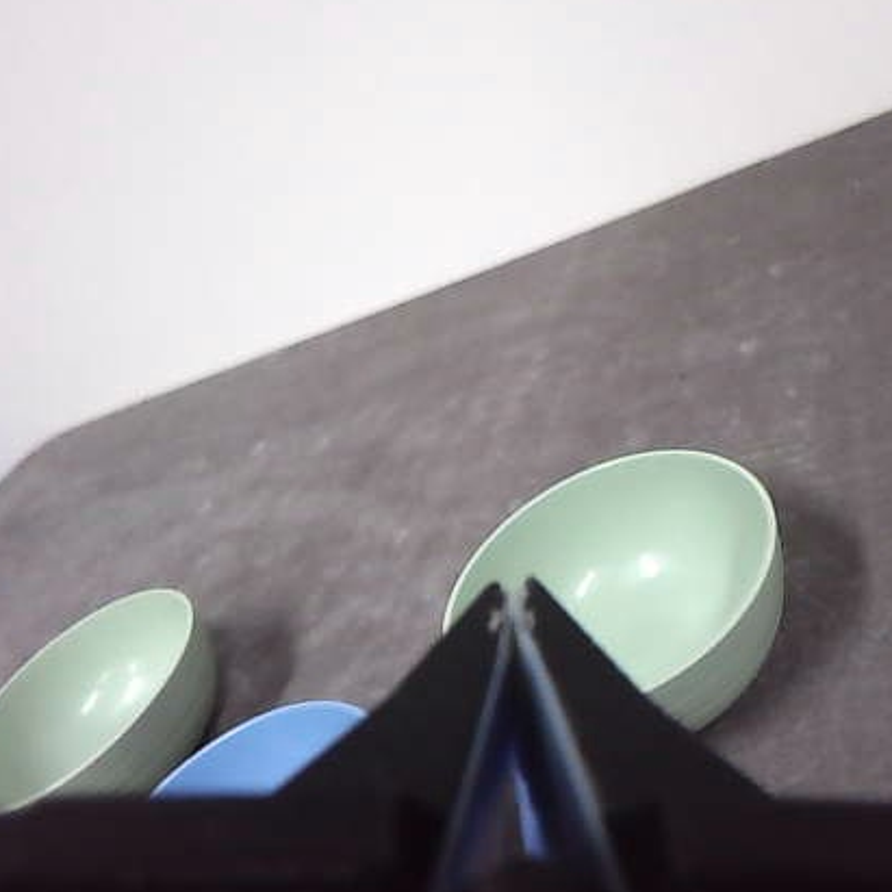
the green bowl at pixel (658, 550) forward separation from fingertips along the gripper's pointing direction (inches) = 10.2
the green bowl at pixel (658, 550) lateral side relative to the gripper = right
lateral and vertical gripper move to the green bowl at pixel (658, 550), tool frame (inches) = right by 2.5, down by 5.3
